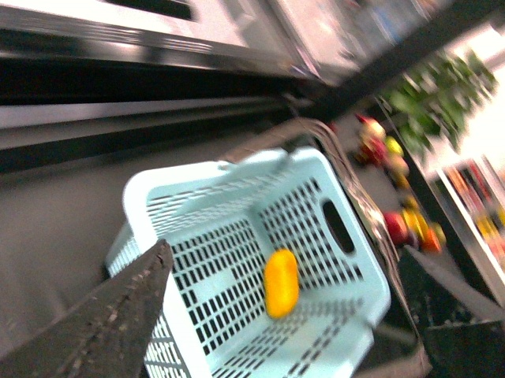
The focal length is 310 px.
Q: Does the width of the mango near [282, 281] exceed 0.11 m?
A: No.
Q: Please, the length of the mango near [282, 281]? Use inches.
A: 4.8
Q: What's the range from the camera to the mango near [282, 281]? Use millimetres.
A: 556
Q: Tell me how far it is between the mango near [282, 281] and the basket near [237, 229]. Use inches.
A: 5.0
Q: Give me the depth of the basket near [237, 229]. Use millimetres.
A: 599
